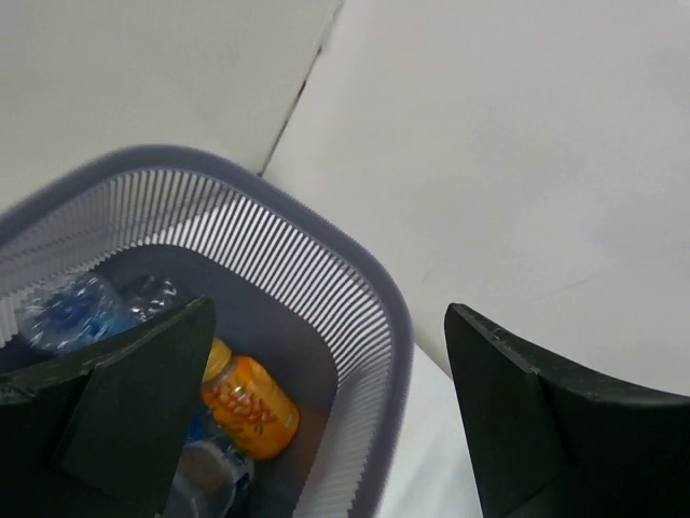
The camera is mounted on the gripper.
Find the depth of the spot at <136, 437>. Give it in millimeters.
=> About 96 millimetres
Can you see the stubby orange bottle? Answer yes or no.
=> Yes
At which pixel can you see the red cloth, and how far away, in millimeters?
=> No red cloth in view
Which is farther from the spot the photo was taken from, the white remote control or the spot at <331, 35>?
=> Not in this picture
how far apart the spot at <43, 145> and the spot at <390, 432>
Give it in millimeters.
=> About 437 millimetres
